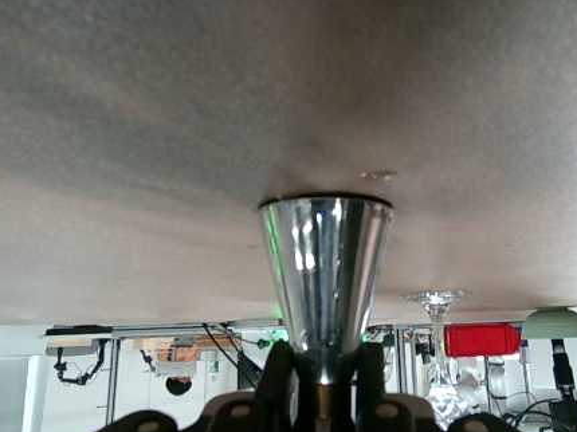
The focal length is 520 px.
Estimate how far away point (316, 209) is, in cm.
13.6
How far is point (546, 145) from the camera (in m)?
0.108
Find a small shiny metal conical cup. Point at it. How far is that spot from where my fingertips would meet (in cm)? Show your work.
Where the fingertips would meet: at (325, 391), depth ≈ 16.4 cm
Small shiny metal conical cup: at (325, 239), depth ≈ 13.7 cm
Forward = object depth - fingertip depth = 13.7 - 16.4 = -2.7 cm
Right of the fingertips ≈ 0.2 cm
Down from the fingertips ≈ -5.1 cm
Distance = sqrt(forward^2 + right^2 + down^2) = sqrt((-2.7)^2 + 0.2^2 + (-5.1)^2) = 5.8 cm
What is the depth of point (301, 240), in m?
0.138
